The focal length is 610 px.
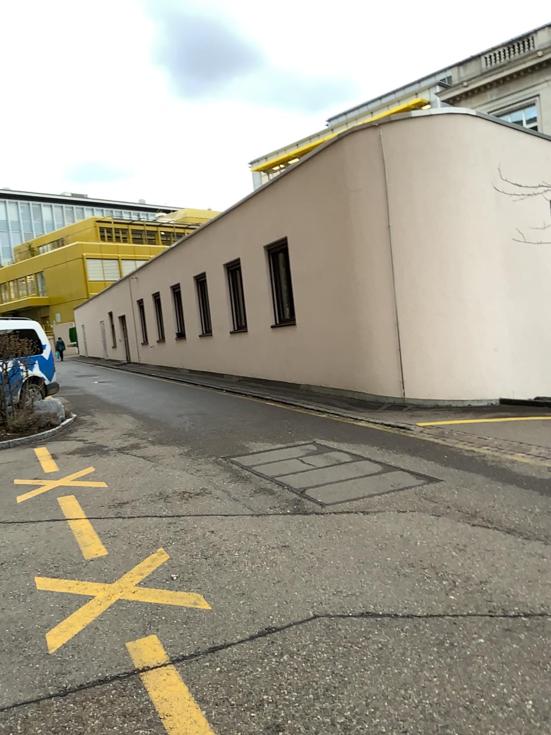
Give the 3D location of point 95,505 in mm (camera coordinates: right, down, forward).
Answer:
(-1456, 1183, 4945)

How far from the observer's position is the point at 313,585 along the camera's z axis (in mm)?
3295

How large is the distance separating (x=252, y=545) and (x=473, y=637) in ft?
5.27

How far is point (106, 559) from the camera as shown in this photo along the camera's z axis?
380cm

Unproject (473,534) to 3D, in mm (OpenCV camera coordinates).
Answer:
(1270, 1112, 3883)

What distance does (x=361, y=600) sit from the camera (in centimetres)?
309

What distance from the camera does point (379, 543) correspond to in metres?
3.85

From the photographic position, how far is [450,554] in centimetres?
359

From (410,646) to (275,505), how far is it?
2.18 m

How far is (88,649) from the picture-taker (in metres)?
2.76

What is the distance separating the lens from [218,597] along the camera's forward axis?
3.22 meters

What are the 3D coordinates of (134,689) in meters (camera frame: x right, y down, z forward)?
(-0.57, 1.34, 2.48)

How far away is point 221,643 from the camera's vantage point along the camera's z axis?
2.75 meters

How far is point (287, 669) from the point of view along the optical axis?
8.27ft
